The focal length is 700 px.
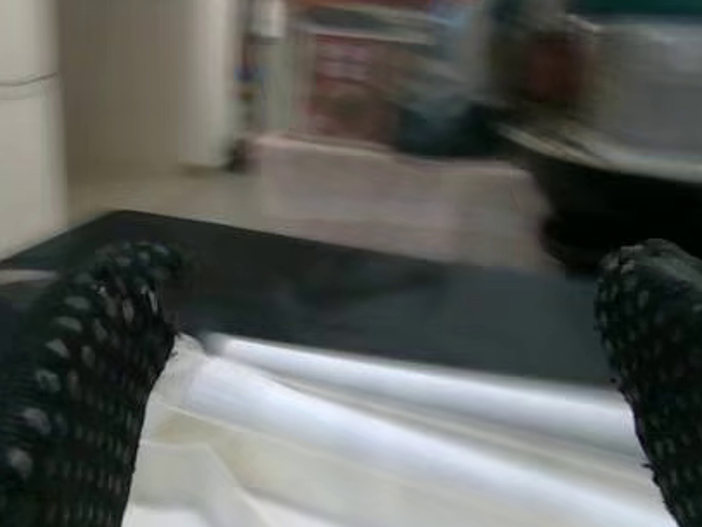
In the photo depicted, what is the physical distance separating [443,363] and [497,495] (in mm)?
168

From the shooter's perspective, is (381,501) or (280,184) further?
(280,184)

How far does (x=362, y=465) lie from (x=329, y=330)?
7.67 inches

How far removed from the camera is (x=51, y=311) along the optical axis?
71mm

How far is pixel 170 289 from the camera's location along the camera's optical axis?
0.090 metres

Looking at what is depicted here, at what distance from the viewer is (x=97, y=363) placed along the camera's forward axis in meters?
0.072

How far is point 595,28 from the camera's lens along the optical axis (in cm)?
84.1

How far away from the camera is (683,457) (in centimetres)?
8.0

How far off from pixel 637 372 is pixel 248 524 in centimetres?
23.1

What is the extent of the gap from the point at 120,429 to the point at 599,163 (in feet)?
2.620

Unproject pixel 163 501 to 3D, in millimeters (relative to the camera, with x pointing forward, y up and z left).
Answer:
(306, -103, 81)

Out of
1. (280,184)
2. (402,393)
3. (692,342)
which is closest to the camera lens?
(692,342)

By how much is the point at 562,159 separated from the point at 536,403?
51.5cm

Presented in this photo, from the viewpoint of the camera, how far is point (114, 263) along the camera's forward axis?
83 mm

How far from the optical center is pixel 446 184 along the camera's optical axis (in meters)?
1.105

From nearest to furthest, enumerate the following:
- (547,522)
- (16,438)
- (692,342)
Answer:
(16,438)
(692,342)
(547,522)

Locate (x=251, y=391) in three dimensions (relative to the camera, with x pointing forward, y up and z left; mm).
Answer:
(334, -60, 47)

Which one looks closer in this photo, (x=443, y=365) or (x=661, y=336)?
(x=661, y=336)

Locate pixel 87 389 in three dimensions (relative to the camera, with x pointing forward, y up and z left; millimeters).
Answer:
(69, -12, 26)

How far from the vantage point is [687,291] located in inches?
3.23

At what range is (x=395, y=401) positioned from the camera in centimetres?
37.6

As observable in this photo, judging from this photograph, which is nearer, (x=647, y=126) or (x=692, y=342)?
(x=692, y=342)
